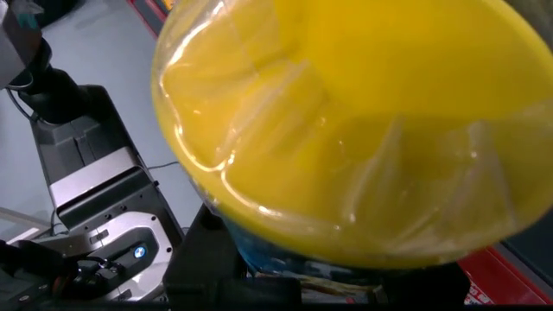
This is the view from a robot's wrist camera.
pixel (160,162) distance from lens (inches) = 57.9
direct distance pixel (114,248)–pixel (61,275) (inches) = 2.8
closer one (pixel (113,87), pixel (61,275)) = pixel (61,275)
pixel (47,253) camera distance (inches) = 14.9
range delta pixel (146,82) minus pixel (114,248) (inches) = 51.6
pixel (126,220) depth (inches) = 18.1
